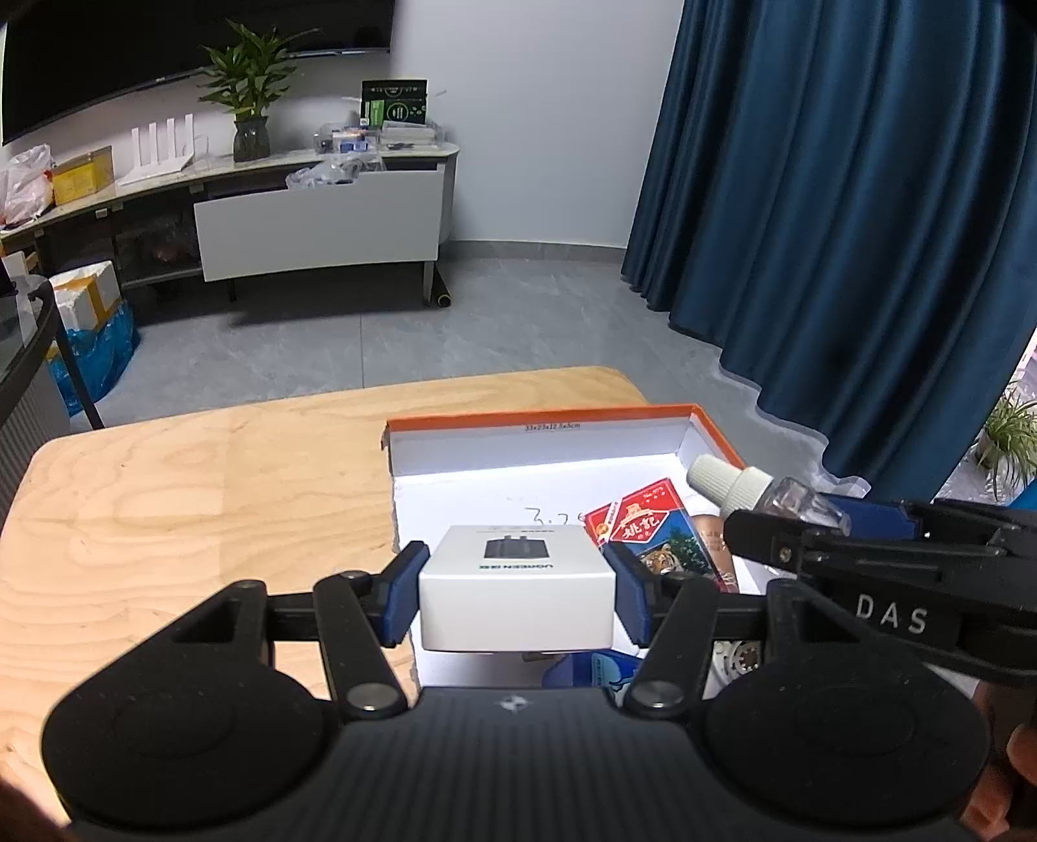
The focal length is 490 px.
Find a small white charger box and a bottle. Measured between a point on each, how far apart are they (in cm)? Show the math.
Small white charger box: pixel (494, 589), depth ≈ 11.8 cm
Bottle: pixel (729, 486), depth ≈ 18.5 cm
Offset across the image ≈ 9.4 cm
Depth offset = 18.5 - 11.8 = 6.7 cm
Straight-line distance = sqrt(offset across the image^2 + depth offset^2) = sqrt(9.4^2 + 6.7^2) = 11.5 cm
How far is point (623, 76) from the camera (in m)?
1.256
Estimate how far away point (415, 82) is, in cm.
108.3
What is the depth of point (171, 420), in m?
0.330
